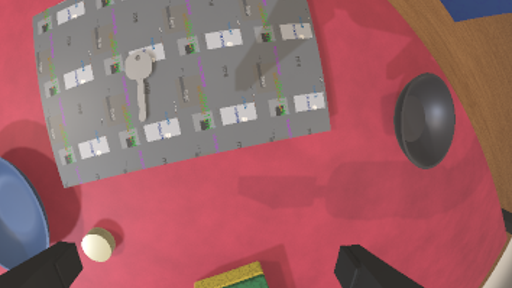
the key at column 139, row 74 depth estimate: 163 millimeters.
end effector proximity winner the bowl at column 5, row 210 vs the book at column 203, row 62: The book.
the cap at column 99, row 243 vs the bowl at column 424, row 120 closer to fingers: The cap.
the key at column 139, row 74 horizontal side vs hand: Left.
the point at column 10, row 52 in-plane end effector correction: 202 millimeters left, 127 millimeters up.
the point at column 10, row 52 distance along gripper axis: 108 millimeters.
